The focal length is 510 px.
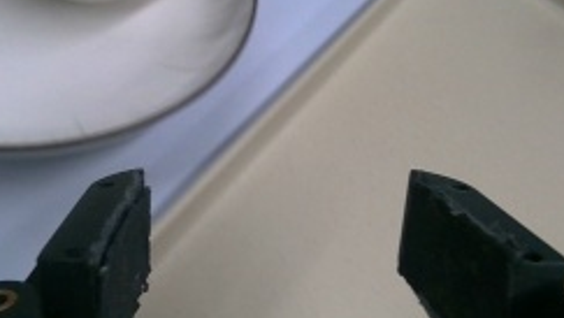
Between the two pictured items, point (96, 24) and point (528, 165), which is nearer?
point (96, 24)

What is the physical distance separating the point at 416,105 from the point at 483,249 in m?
0.178

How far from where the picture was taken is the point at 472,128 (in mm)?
251

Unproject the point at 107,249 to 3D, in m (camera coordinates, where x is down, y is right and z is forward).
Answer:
(0.013, -0.026, 0.072)

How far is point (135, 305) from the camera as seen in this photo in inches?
3.42

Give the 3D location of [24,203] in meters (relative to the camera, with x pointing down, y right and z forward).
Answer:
(0.016, -0.091, 0.169)

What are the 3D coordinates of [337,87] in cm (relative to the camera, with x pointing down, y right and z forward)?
(-3.3, 2.5, 23.7)

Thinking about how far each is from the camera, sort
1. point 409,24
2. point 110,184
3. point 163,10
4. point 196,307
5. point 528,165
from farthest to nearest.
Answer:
point 409,24, point 528,165, point 163,10, point 196,307, point 110,184

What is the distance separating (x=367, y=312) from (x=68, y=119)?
0.130m

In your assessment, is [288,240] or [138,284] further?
[288,240]

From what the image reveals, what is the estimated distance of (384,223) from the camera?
20.8 centimetres

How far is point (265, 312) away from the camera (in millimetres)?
174

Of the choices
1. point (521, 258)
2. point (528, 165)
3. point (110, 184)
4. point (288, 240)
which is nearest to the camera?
point (521, 258)

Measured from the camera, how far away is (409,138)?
23.5 cm

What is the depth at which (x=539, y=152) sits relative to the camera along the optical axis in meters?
0.257

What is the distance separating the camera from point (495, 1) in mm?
311

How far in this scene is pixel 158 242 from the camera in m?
0.168

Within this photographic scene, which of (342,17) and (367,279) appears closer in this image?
(367,279)

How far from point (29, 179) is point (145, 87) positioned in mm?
56

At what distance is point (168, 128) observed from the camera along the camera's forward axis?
20.3 cm

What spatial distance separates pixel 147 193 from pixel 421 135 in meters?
0.170

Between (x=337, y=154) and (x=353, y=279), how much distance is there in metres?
0.055
